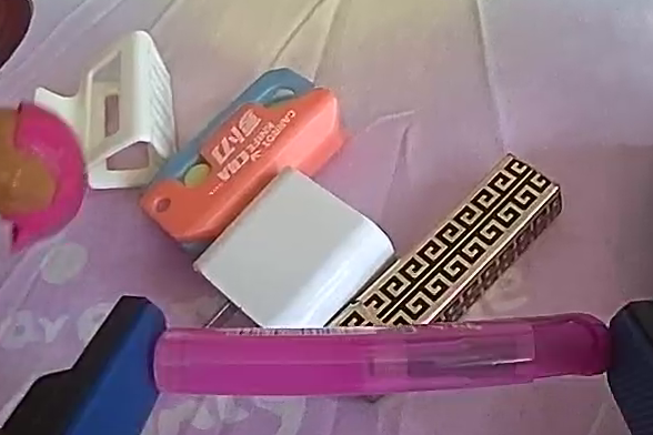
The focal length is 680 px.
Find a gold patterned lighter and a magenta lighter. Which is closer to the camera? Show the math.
Gold patterned lighter: at (446, 260), depth ≈ 18.2 cm
Magenta lighter: at (385, 354), depth ≈ 10.6 cm
Comparison: 10.6 < 18.2
Closer: magenta lighter
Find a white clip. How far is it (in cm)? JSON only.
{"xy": [130, 104], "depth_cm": 22.0}
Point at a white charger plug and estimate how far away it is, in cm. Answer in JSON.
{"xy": [297, 249], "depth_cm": 18.2}
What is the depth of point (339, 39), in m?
0.264
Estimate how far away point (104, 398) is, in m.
0.084
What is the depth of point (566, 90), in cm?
23.0
